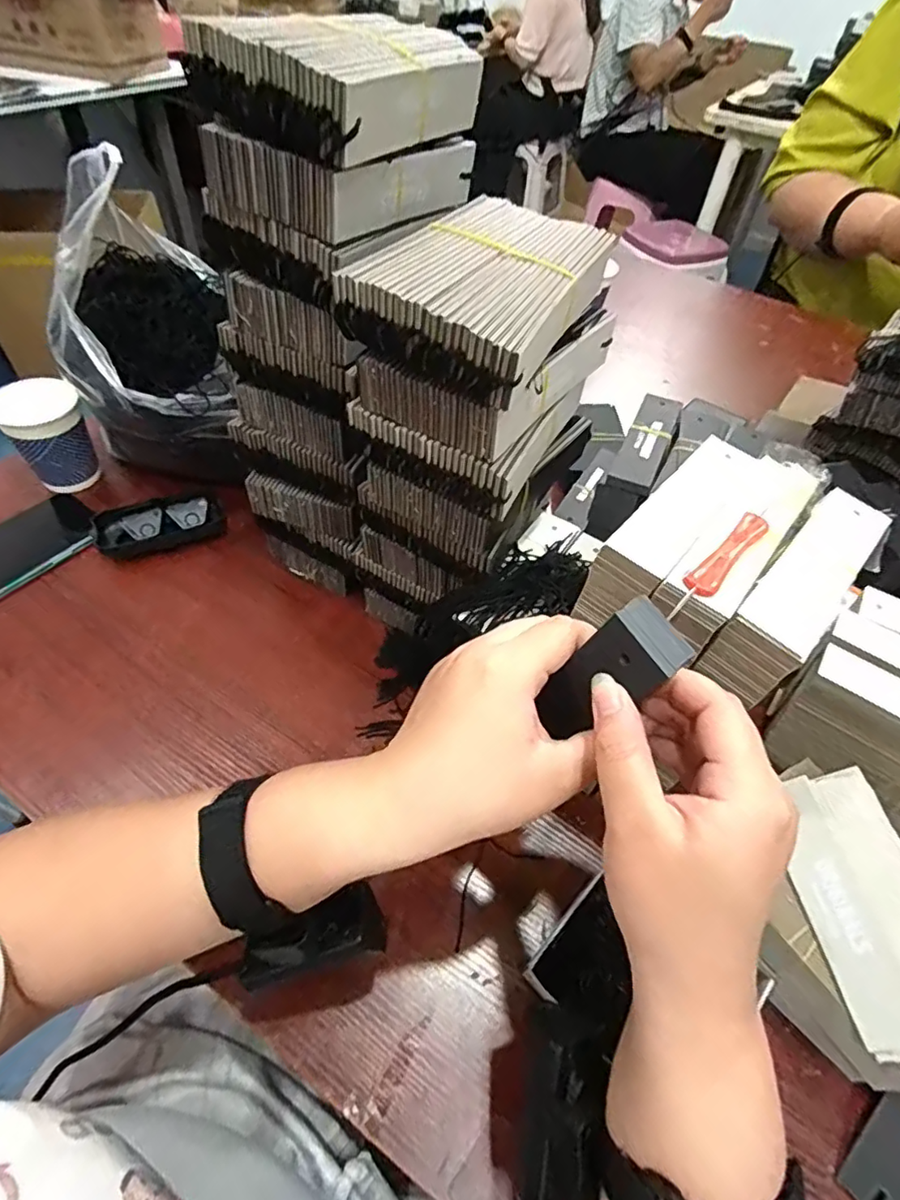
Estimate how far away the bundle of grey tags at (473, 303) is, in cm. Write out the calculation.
Edges: (335, 273), (561, 339)
Actual span ≈ 12.6 cm
Apparent span = √((561 − 335)² + (339 − 273)²) = 235 px
Focal length ≈ 570 px
Distance = focal length × actual span ÷ apparent span = 570 × 12.6 ÷ 235 = 30.6 cm
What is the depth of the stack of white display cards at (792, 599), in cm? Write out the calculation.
Edges: (869, 506), (728, 690)
Actual span ≈ 11.9 cm
Apparent span = √((869 − 728)² + (690 − 506)²) = 232 px
Distance = focal length × actual span ÷ apparent span = 570 × 11.9 ÷ 232 = 29.2 cm
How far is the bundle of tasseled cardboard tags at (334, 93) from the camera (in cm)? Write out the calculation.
Edges: (187, 83), (480, 83)
Actual span ≈ 15.8 cm
Apparent span = 480 − 187 = 293 px
Distance = focal length × actual span ÷ apparent span = 570 × 15.8 ÷ 293 = 30.7 cm
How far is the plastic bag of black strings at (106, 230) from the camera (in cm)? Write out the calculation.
Edges: (108, 142), (147, 470)
Actual span ≈ 28.6 cm
Apparent span = √((147 − 108)² + (470 − 142)²) = 330 px
Distance = focal length × actual span ÷ apparent span = 570 × 28.6 ÷ 330 = 49.4 cm
